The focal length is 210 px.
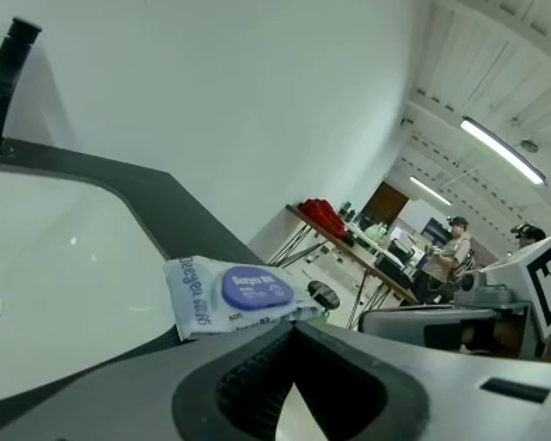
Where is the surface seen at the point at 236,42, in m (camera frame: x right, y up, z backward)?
(-0.097, 0.425, -0.417)

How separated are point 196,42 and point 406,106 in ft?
10.70

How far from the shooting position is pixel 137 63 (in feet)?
0.98

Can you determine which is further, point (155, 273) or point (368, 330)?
point (155, 273)

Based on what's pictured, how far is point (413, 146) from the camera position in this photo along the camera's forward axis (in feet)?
11.37

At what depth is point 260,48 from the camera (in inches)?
18.77

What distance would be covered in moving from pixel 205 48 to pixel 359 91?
3.502 feet

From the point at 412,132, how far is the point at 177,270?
4.22 meters

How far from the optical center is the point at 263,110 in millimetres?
655

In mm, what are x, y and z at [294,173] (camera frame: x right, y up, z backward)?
(103, 259, -1138)

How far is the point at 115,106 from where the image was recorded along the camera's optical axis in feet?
1.06

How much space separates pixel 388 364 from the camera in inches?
2.11

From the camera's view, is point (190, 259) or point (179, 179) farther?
point (179, 179)

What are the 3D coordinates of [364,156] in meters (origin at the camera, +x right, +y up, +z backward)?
(0.989, 0.718, -2.188)

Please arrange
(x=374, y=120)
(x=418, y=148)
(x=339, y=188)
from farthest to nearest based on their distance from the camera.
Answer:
(x=418, y=148)
(x=339, y=188)
(x=374, y=120)

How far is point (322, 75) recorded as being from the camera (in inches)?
29.91

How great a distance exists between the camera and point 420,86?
2.16 meters

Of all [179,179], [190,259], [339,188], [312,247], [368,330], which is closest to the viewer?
[368,330]

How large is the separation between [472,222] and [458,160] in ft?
5.14

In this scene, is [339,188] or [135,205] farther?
[339,188]

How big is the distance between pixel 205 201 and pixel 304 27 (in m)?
0.66

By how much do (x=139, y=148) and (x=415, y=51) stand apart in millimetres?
2346

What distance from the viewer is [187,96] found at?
0.43m
